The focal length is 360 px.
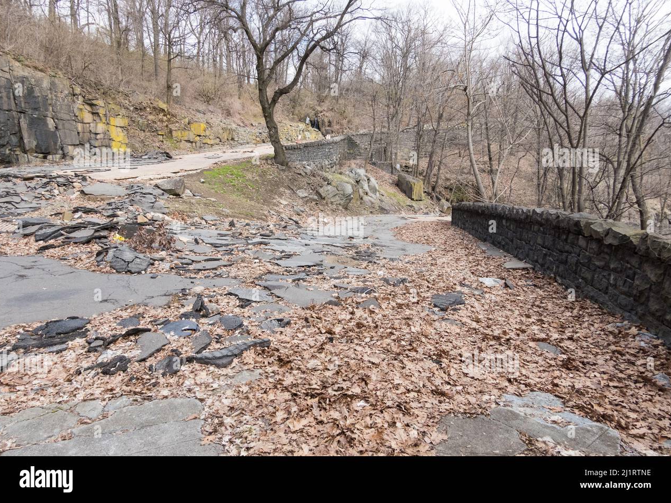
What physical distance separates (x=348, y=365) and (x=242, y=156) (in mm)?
17277

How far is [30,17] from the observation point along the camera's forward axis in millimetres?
17111

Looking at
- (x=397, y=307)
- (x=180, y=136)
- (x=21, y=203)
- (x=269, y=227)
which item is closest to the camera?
(x=397, y=307)

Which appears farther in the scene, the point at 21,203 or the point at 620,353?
the point at 21,203

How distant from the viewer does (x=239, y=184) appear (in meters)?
14.3

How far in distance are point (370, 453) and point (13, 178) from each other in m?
12.4

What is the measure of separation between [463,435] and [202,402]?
1974 millimetres

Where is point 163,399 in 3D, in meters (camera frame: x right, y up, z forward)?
(-1.37, -1.17, 2.88)

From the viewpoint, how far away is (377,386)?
3073mm

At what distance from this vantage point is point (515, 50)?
14.3 meters

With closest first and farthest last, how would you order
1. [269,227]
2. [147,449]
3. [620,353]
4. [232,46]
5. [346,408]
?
[147,449], [346,408], [620,353], [269,227], [232,46]

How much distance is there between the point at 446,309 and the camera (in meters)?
5.08

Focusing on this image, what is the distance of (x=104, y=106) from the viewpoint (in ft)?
60.4

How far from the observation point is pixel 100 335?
12.3 feet

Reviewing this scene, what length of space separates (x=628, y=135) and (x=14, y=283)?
1308 centimetres

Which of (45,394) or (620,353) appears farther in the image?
(620,353)

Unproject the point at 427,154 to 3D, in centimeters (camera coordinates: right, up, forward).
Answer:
(909, 959, 3601)

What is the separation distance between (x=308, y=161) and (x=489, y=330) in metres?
17.9

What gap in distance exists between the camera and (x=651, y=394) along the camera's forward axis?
3.09 metres

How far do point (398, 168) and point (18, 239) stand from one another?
90.7 feet

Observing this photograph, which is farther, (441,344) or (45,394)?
(441,344)

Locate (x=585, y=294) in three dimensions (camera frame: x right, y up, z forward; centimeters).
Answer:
(369, -64, 535)

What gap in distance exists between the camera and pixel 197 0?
43.1ft
